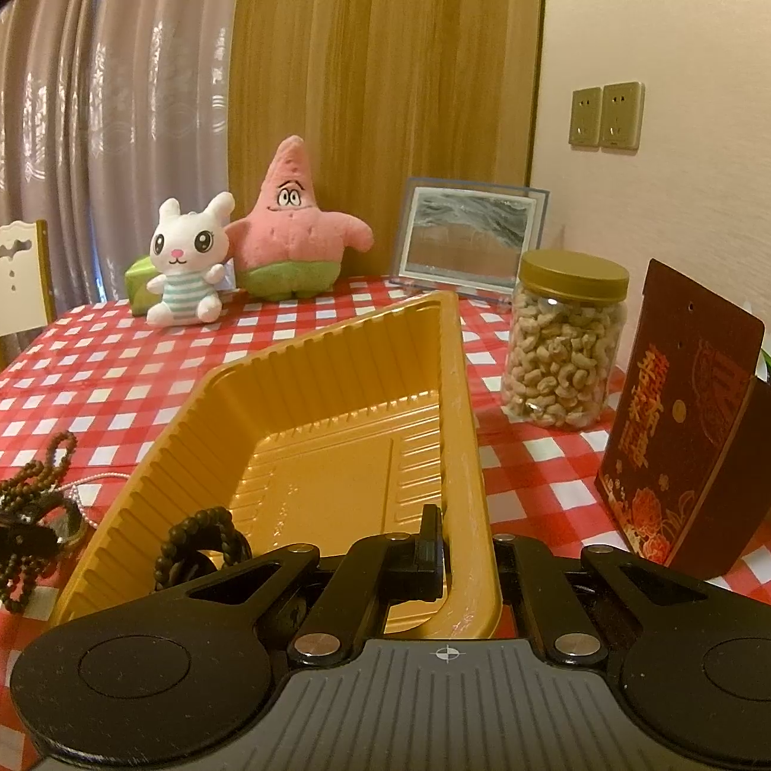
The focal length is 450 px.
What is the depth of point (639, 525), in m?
0.24
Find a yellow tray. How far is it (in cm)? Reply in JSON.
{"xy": [327, 437], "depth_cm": 29.3}
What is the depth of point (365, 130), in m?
0.58
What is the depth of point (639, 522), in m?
0.24
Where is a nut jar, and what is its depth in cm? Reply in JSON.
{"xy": [567, 322], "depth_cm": 33.4}
